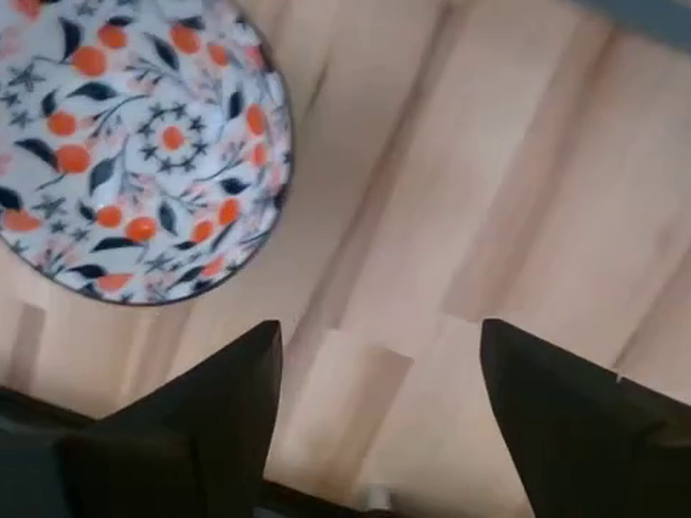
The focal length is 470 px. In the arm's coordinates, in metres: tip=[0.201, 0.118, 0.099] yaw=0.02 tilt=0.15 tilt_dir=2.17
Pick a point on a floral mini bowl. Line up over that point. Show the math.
Floral mini bowl: at (120, 117)
Going straight down, the gripper lands at: (386, 251)
Error right in the image ≈ -0.111 m
Error up in the image ≈ 0.060 m
Image right, in the arm's axes = (cos(yaw), sin(yaw)) = (cos(0.02), sin(0.02)) = (1.000, 0.020)
Image up, in the arm's axes = (-sin(yaw), cos(yaw)) = (-0.020, 1.000)
Move = error right × image right + error up × image up = -0.111 × (1.000, 0.020) + 0.060 × (-0.020, 1.000) = (-0.112, 0.058) m
Target = tip + move = (0.201, 0.118) + (-0.112, 0.058) = (0.089, 0.176) m
Length of the move = √((-0.112)² + 0.058²) = 0.126 m
Lined up to begin with (within 0.02 m)? 0.126 ≥ 0.02, so no
